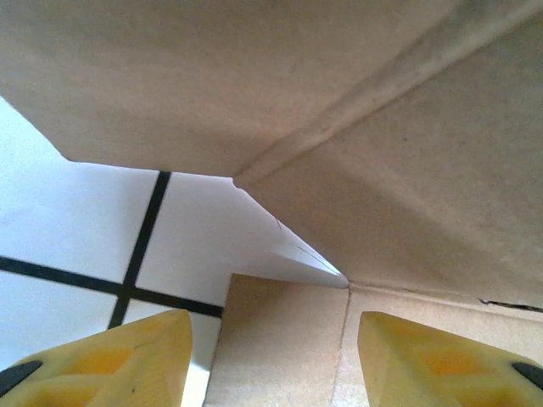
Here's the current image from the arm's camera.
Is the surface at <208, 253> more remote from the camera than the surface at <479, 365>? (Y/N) Y
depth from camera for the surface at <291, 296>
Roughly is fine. 5 in
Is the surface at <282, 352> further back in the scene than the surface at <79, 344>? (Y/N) Y
